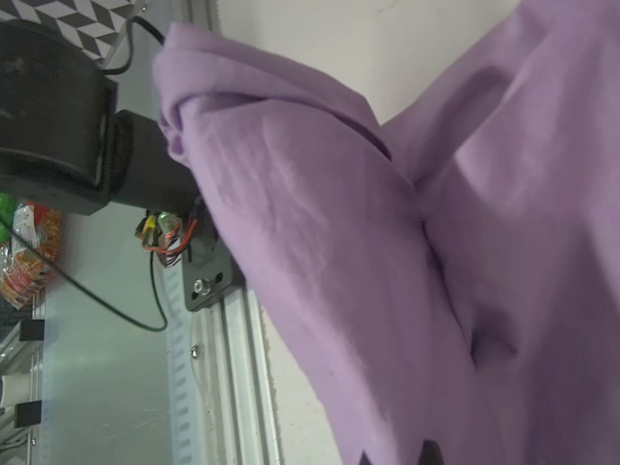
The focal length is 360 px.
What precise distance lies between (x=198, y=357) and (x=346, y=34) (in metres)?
0.26

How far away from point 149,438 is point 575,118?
0.41m

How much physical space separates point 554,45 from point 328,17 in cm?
17.2

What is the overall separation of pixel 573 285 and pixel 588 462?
0.06 metres

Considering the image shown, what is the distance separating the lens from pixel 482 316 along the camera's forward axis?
13.4cm

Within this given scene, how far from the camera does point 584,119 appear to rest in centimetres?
11.4

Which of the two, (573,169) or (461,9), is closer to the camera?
(573,169)

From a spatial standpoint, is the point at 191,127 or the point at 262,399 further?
the point at 262,399

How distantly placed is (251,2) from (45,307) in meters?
0.57

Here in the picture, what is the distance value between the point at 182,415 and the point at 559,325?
0.31 m

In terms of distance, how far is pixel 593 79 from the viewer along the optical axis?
0.372 ft

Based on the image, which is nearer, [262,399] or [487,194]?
[487,194]

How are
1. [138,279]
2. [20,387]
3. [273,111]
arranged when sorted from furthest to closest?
[20,387], [138,279], [273,111]

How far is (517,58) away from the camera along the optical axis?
0.13 m

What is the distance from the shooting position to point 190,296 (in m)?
0.32

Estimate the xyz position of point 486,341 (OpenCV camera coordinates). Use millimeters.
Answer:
(71, 41, 135)

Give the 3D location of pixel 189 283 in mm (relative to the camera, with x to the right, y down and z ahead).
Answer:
(-98, 41, 322)

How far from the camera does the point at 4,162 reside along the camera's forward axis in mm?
223

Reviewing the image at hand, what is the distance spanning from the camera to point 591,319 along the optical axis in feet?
0.36

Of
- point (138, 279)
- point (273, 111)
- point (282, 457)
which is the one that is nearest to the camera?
point (273, 111)

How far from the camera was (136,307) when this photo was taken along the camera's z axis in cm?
41.3

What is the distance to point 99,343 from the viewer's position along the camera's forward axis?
47.7cm

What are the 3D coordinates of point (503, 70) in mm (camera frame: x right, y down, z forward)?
(77, -60, 136)
